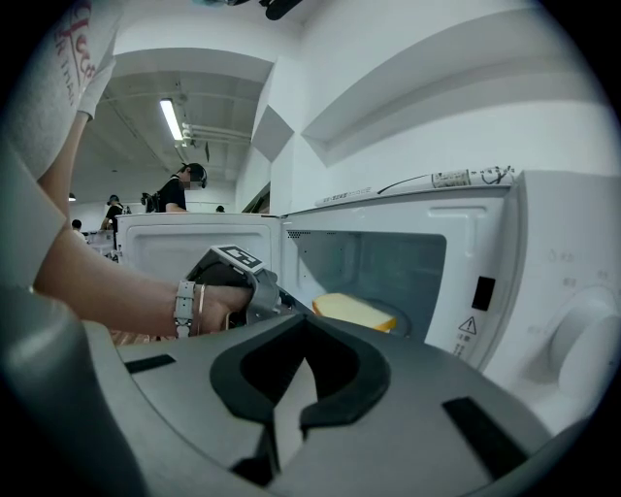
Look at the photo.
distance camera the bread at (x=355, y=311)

Around 24.9 cm.

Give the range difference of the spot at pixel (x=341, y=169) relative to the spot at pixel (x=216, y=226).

Around 40.3 cm.

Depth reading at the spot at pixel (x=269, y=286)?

Around 16.3 cm.

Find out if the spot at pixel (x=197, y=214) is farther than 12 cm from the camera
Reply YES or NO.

YES.

